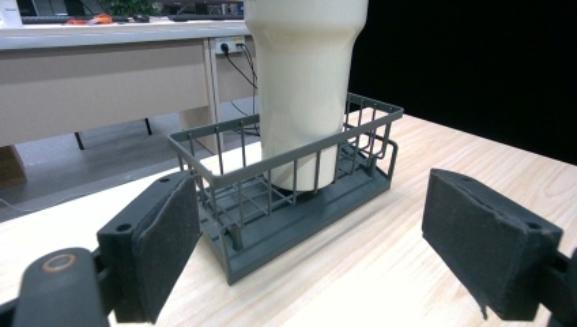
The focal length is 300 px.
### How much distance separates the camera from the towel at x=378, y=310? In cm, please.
Not visible

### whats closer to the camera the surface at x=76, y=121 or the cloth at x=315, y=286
No cloth visible

